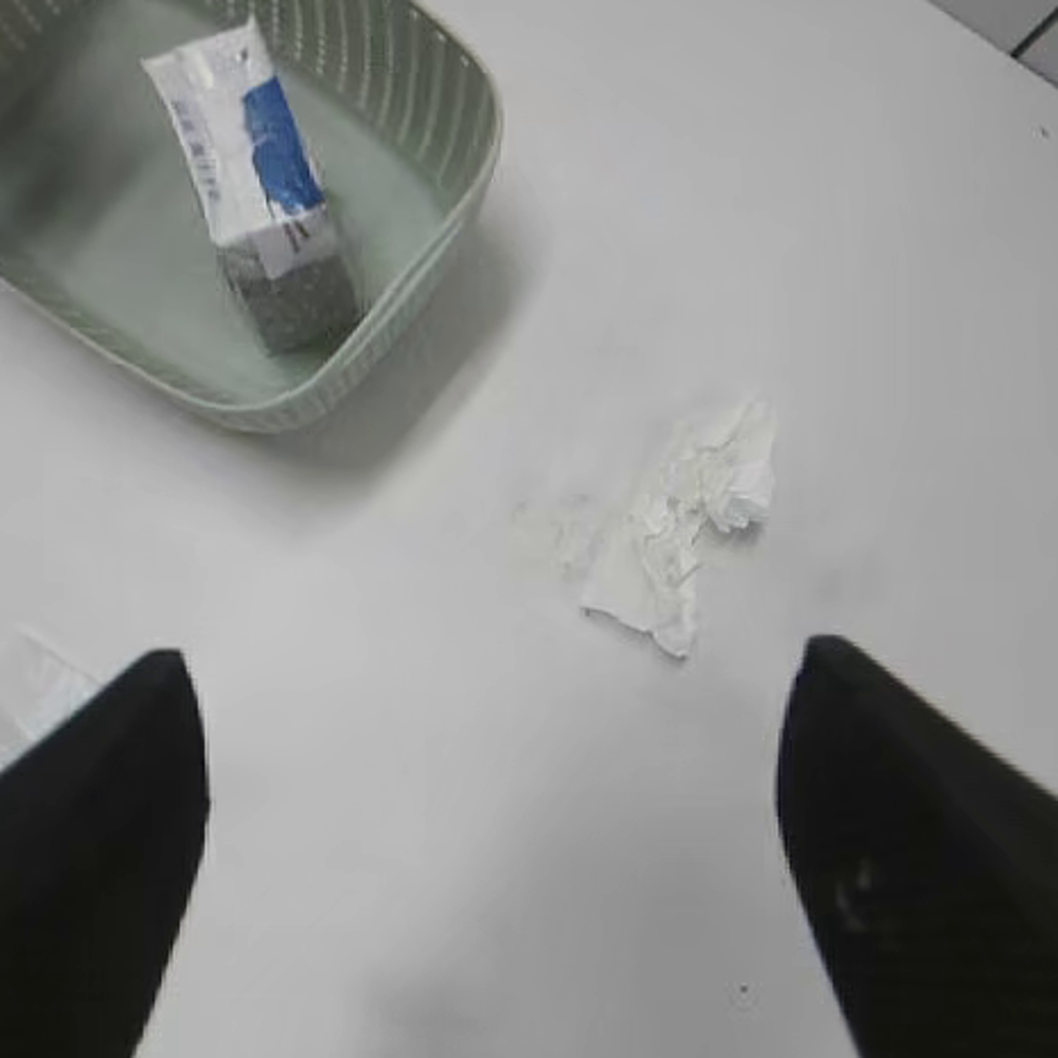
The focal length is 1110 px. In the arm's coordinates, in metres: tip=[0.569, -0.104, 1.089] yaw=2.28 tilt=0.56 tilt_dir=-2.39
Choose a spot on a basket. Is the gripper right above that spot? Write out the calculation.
Basket: at (19, 135)
Where the gripper would land: (510, 679)
Offset right in the image ≈ -0.187 m
Offset up in the image ≈ 0.211 m
Image right, in the arm's axes = (cos(yaw), sin(yaw)) = (cos(2.28), sin(2.28)) = (-0.651, 0.759)
Image up, in the arm's axes = (-sin(yaw), cos(yaw)) = (-0.759, -0.651)
Move = offset right × image right + offset up × image up = -0.187 × (-0.651, 0.759) + 0.211 × (-0.759, -0.651) = (-0.038, -0.279) m
New position = tip + move = (0.569, -0.104) + (-0.038, -0.279) = (0.531, -0.383) m
Distance to move = √((-0.038)² + (-0.279)²) = 0.282 m
Lined up (within 0.02 m)? 0.282 ≥ 0.02, so no
